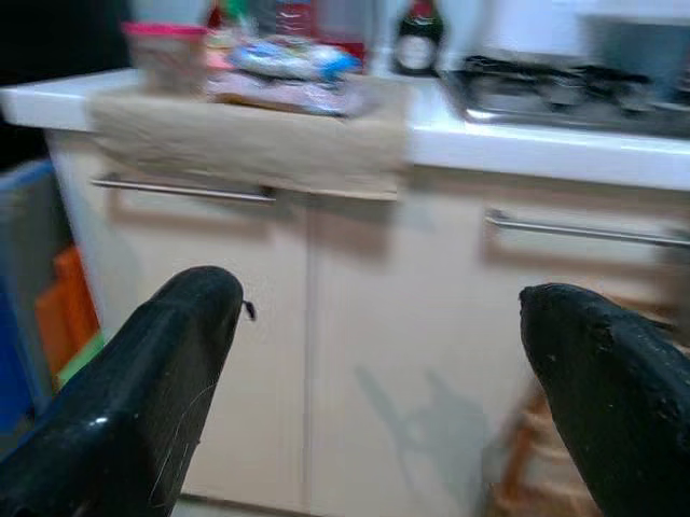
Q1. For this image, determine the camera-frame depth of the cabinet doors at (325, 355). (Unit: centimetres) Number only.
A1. 58.4

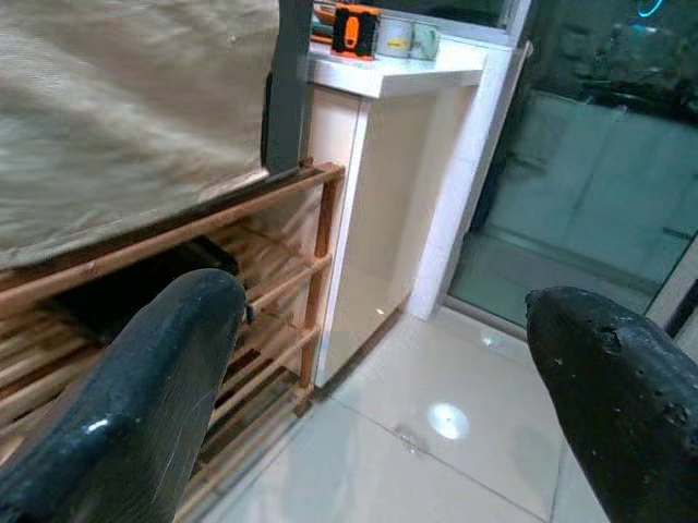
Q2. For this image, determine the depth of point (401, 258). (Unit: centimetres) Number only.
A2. 108.8

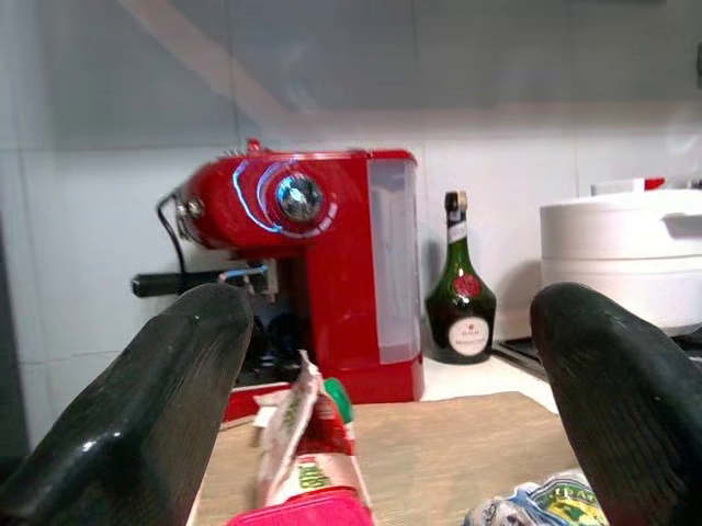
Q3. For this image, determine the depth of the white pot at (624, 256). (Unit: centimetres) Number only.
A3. 49.3

